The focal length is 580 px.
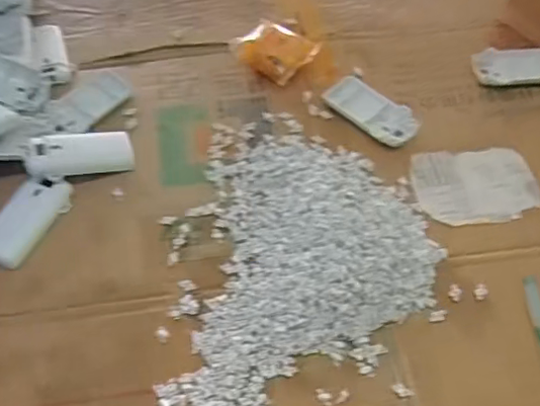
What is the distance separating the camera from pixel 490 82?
61.1 cm

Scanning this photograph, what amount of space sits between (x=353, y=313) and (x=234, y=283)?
0.102 metres

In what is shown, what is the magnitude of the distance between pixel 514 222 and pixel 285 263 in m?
0.213

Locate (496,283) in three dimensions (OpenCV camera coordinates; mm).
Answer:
(189, 68, 487)

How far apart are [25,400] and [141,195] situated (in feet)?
0.633

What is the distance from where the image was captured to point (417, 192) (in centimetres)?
54.3

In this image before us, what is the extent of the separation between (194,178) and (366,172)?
162 millimetres

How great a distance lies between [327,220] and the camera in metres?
0.490

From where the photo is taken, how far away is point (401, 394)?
0.441 m

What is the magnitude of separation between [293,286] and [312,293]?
0.059 feet

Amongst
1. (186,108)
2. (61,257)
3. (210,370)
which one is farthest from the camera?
(186,108)

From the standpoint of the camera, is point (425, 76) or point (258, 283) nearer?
point (258, 283)

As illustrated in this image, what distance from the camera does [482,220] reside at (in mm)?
526

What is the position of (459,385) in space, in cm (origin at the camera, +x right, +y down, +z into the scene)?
(14.5, 13.9, 44.4)

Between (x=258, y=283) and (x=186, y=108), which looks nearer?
(x=258, y=283)

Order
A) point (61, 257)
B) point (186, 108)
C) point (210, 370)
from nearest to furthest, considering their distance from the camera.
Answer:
point (210, 370) → point (61, 257) → point (186, 108)

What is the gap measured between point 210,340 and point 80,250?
5.67 inches

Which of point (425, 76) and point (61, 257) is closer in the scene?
point (61, 257)

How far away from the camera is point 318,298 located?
1.506ft

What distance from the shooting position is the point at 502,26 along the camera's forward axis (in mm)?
661

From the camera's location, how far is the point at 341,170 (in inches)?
21.45

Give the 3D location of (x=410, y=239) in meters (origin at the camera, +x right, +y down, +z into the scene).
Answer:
(0.120, 0.031, 0.500)

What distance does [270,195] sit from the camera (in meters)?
0.526
